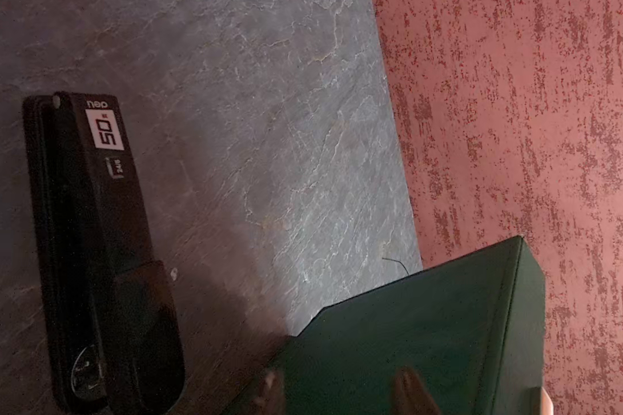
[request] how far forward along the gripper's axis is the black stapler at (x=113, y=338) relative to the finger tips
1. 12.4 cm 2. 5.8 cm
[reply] 2. 5.8 cm
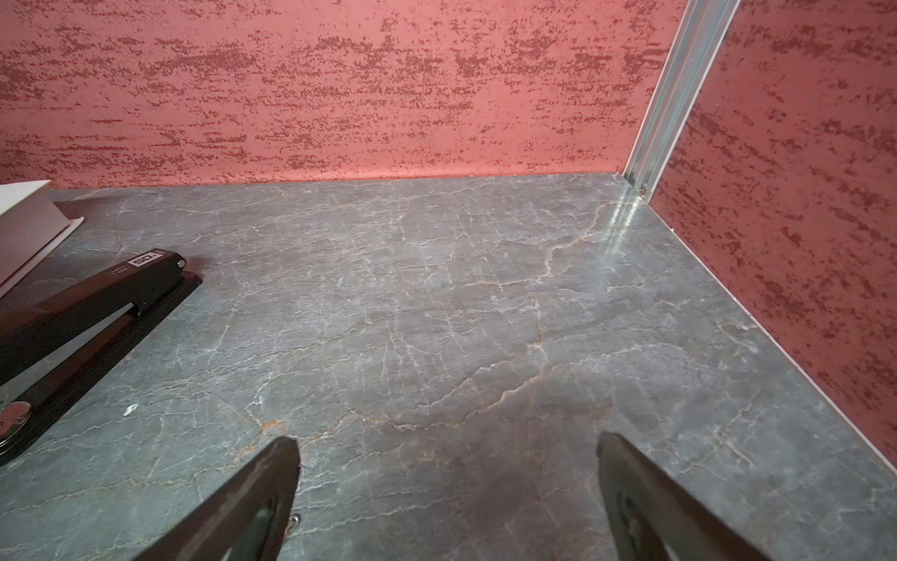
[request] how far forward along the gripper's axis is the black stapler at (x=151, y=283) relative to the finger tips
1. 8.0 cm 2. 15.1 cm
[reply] 2. 15.1 cm
